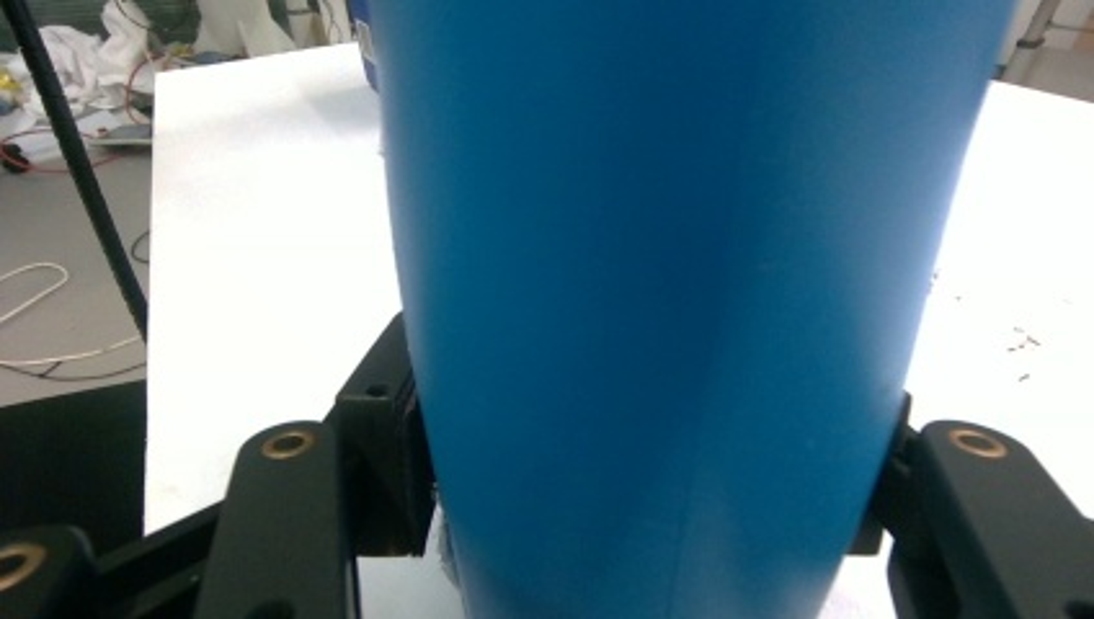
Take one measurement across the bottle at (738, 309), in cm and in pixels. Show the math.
Physical size ≈ 5.4 cm
Edge pixels: (406, 309), (922, 309)
Size in pixels = 922 - 406 = 516 px
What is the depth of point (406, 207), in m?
0.057
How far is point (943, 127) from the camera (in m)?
0.045
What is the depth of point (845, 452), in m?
0.061
